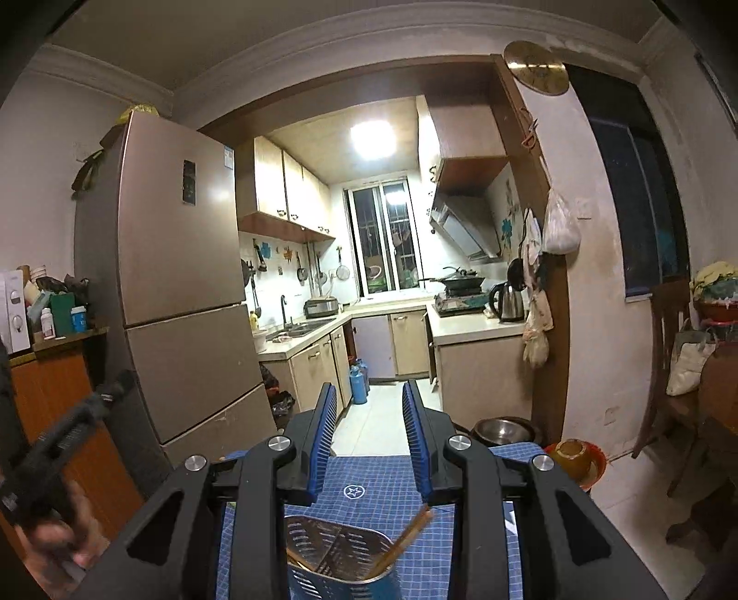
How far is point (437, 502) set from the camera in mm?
65

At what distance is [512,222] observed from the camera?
145.8cm

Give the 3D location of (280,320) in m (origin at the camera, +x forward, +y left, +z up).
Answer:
(2.506, 0.791, -0.048)

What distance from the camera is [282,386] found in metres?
1.585

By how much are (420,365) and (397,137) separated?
2254 mm

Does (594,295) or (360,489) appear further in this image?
(594,295)

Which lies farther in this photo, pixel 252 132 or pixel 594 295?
pixel 252 132

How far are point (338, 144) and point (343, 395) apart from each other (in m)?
2.210

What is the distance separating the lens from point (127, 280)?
0.574 m

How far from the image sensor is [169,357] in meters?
0.700

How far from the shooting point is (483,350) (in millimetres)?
1337

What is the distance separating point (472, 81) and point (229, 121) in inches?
51.94

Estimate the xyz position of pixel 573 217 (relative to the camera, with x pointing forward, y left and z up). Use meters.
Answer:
(0.893, -0.847, 0.402)

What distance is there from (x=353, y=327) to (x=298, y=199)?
142.0 cm

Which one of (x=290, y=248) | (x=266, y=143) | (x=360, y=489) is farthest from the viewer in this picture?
(x=290, y=248)

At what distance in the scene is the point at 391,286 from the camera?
3438 mm

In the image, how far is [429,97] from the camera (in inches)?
47.03

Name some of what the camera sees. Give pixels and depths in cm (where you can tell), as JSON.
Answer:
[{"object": "wooden chair", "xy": [663, 368]}, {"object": "blue grid mat", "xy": [378, 485], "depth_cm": 49.2}, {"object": "tall fridge", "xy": [175, 286], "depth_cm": 74.8}, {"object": "metal pot", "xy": [503, 432], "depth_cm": 129.6}, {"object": "perforated metal utensil holder", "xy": [339, 552], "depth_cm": 25.4}, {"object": "red bowl", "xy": [599, 466]}]
